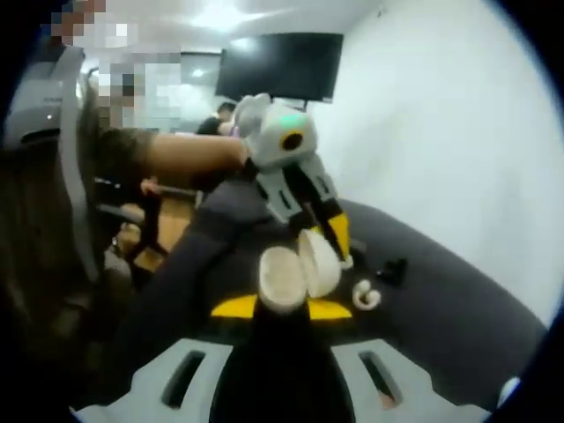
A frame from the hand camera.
Let me know the depth of the open white charging case at (295, 264).
(A) 22.7 cm (B) 41.0 cm (C) 7.0 cm (D) 12.6 cm
D

Give your best guess for how wide the open white charging case at (295, 264) is.
(A) 3.0 cm (B) 5.0 cm (C) 8.4 cm
B

What is the distance between the camera and the dark screen at (278, 66)?
(A) 132.0 cm (B) 63.9 cm
B

